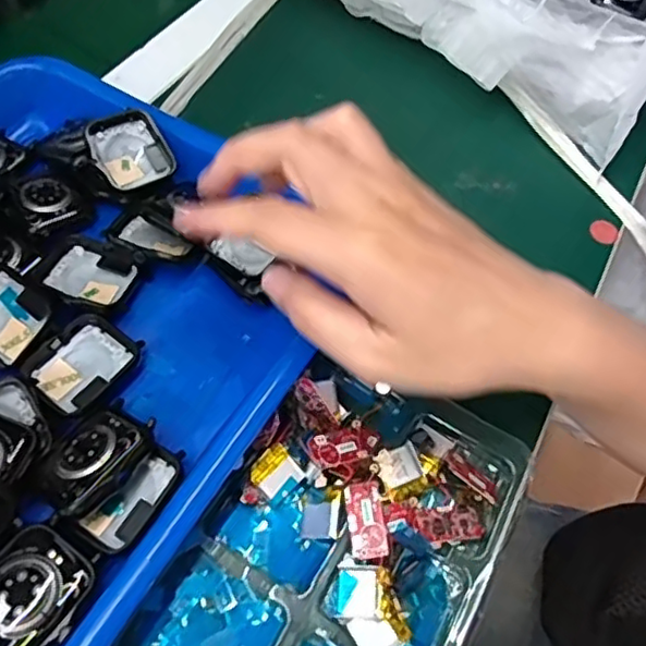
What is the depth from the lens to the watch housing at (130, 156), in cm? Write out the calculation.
Edge pixels: (114, 116), (145, 187)
Physical size across the line of sight ≈ 4.1 cm
Apparent size = √((145 − 114)² + (187 − 116)²) = 77 px
Focal length ≈ 660 px
Depth = focal length × physical size / apparent size = 660 × 4.1 / 77 = 35.1 cm
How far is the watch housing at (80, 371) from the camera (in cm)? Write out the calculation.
Edge pixels: (43, 399), (117, 329)
Physical size across the line of sight ≈ 4.5 cm
Apparent size = √((117 − 43)² + (399 − 329)²) = 102 px
Depth = focal length × physical size / apparent size = 660 × 4.5 / 102 = 29.1 cm
